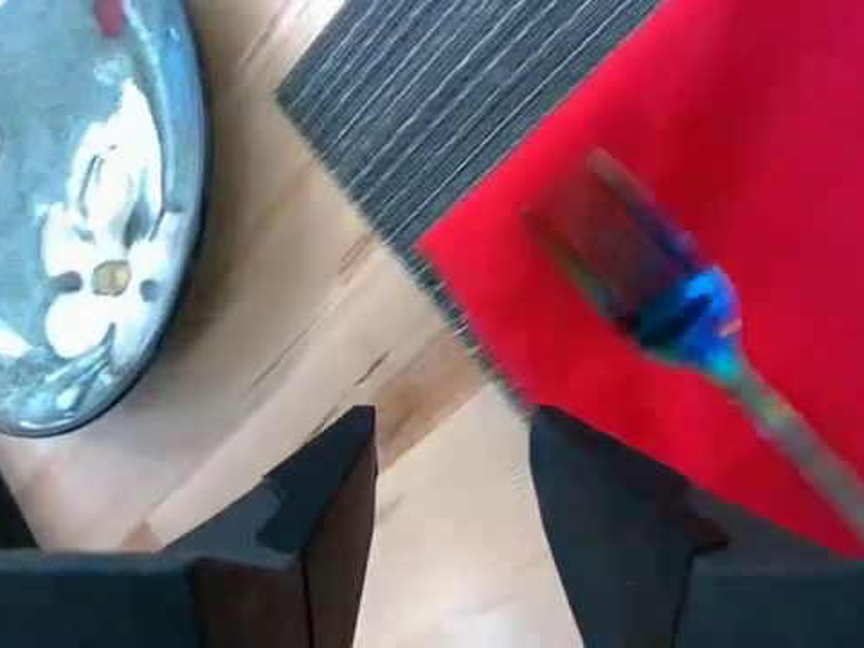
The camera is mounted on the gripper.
Measure the sideways offset of the blue utensil at (704, 342) from the jaws. Answer in centimeters. Tell me briefly. Answer: Estimate: 6.3cm right.
What's the approach-axis offset to the blue utensil at (704, 342) from the fingertips, in centimeters? Tell me briefly. Answer: Around 3.4cm to go.
In the gripper's own coordinates, how far up or down is the blue utensil at (704, 342) from its approach axis, in centimeters? Answer in a sentence. Answer: I'd say 0.5cm up.
